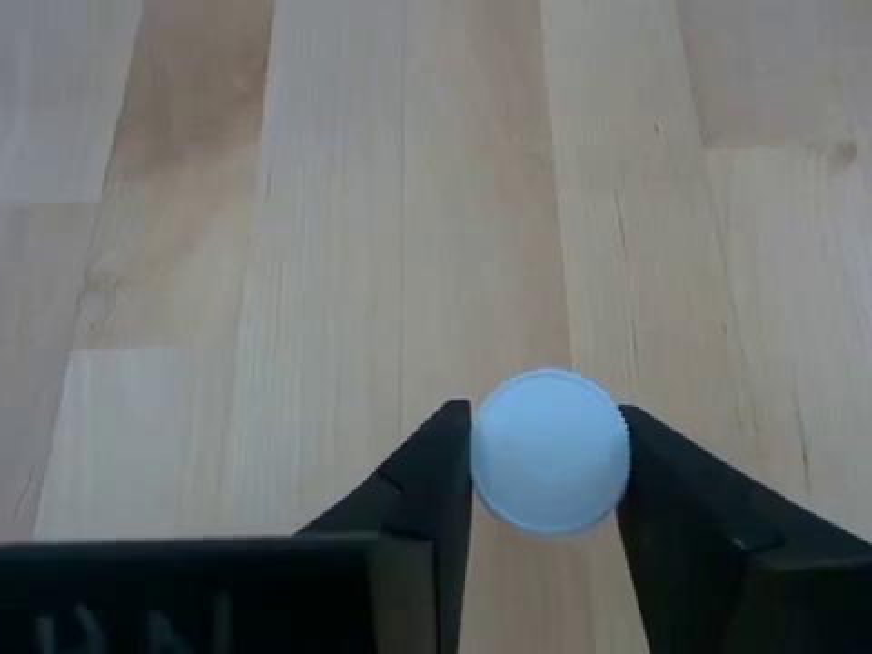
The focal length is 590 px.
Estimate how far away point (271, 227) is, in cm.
17.8
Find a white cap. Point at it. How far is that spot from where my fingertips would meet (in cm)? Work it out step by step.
Where the fingertips would meet: pixel (553, 435), depth: about 11.0 cm
White cap: pixel (549, 436), depth: about 9.5 cm
Forward = object depth - fingertip depth = 9.5 - 11.0 = -1.5 cm
Right of the fingertips: about -0.2 cm
Down from the fingertips: about -0.2 cm
Straight-line distance = sqrt(forward^2 + right^2 + down^2) = sqrt((-1.5)^2 + (-0.2)^2 + (-0.2)^2) = 1.5 cm
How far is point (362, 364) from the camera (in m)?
0.163
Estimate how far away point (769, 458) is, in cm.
15.2
